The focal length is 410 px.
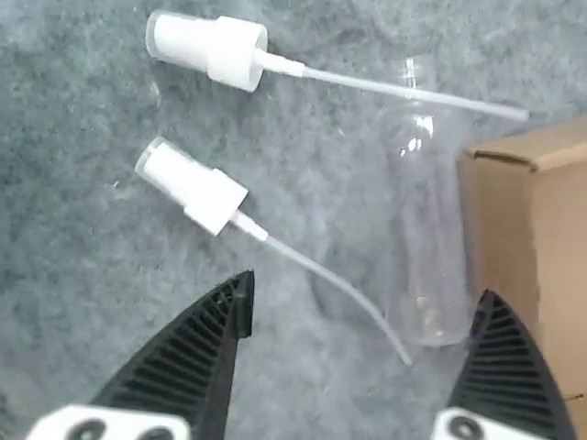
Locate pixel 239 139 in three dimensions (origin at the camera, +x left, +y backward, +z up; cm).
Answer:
(2.6, -17.5, 3.4)

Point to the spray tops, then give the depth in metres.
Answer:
(193, 187), 0.165 metres

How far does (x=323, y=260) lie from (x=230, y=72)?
9.0cm

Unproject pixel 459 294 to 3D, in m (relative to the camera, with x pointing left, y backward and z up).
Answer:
(-0.078, -0.205, -0.036)

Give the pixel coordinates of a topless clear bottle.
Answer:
(426,228)

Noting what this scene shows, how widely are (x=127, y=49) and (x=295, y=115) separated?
0.231ft

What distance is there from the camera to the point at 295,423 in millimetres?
213

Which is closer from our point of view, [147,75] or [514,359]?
[514,359]

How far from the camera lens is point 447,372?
215 millimetres

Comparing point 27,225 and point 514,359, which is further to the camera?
point 27,225

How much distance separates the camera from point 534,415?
0.259 feet

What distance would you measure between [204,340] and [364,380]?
5.27 inches

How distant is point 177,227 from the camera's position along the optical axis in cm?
18.1

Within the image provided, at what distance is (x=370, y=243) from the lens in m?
0.193

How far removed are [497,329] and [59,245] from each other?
0.558 ft

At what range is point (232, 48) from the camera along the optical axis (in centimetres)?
15.3

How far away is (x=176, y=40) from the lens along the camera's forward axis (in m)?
0.156

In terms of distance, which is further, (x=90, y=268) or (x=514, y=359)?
(x=90, y=268)

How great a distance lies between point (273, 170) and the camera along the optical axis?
17.9 centimetres
